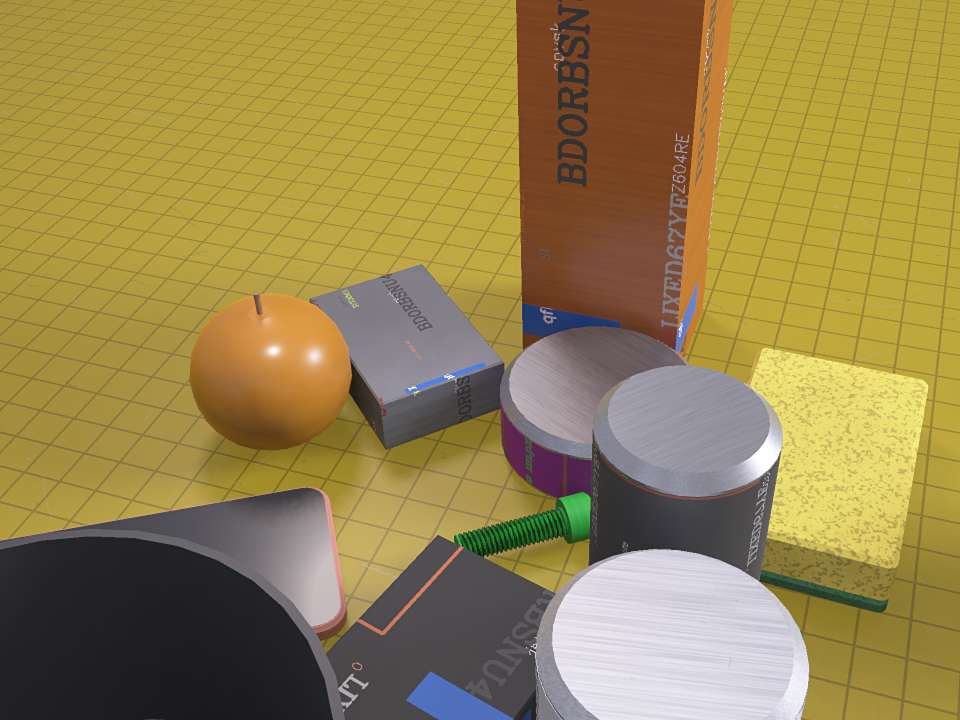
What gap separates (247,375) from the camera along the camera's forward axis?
0.481m

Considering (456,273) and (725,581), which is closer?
(725,581)

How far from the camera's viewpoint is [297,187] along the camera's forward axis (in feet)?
2.296

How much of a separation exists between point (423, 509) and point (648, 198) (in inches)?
6.26

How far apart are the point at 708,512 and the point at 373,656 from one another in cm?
14.2

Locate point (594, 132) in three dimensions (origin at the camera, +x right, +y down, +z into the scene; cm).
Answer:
(4.6, -9.2, 47.7)

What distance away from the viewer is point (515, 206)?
26.54 inches

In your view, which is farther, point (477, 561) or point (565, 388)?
point (565, 388)

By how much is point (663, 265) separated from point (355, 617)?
0.195m

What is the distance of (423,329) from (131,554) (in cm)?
21.1

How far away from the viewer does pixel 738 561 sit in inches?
13.24

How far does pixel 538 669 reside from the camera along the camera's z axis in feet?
0.941

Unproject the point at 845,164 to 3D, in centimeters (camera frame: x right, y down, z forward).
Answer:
(21.5, -11.5, 69.6)

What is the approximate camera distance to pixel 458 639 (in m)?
0.406

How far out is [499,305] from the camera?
601 millimetres

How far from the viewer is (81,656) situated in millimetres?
390

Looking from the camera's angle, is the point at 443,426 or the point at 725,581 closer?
the point at 725,581
